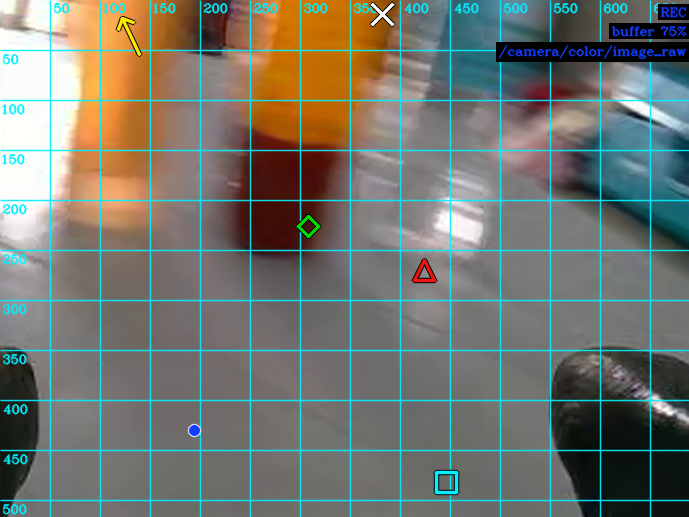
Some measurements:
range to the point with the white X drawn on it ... 0.389 meters
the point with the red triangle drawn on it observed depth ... 0.455 meters
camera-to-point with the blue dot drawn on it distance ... 0.262 meters
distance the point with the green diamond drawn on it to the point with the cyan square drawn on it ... 0.190 meters
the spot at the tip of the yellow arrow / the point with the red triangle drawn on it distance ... 0.205 meters
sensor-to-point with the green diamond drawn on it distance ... 0.429 meters
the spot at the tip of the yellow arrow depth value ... 0.365 meters
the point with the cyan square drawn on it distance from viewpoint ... 0.271 meters
